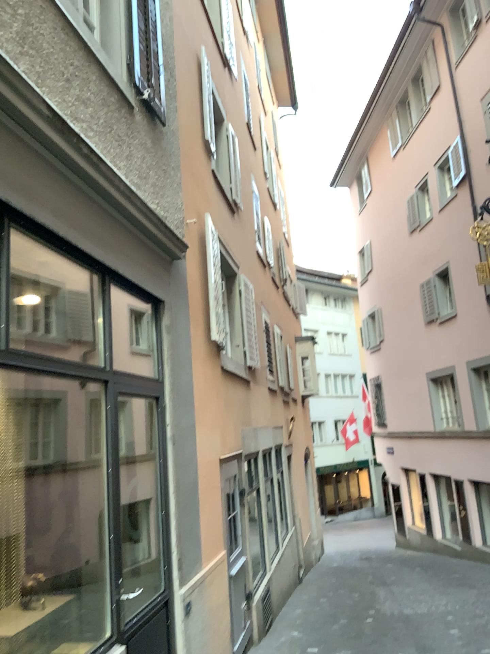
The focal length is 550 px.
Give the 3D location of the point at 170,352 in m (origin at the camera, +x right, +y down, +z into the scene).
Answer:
(-0.65, 0.24, 4.72)

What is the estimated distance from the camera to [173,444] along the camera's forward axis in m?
4.53

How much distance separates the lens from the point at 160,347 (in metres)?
4.61

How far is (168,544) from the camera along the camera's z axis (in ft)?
14.0

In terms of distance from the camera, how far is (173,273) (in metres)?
4.72

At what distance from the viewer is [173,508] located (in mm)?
4316

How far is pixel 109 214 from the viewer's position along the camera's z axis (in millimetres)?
3625

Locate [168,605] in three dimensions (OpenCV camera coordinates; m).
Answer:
(-0.58, 2.08, 4.07)

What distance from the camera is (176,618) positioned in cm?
405

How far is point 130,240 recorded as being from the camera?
3.95 meters

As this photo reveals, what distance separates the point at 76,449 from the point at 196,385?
118 centimetres

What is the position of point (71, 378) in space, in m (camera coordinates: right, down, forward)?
(-0.95, 0.29, 2.98)

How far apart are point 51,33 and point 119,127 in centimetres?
97

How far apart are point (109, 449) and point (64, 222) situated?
53.5 inches

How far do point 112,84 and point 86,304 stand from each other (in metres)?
1.67

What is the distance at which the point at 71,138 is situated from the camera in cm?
291
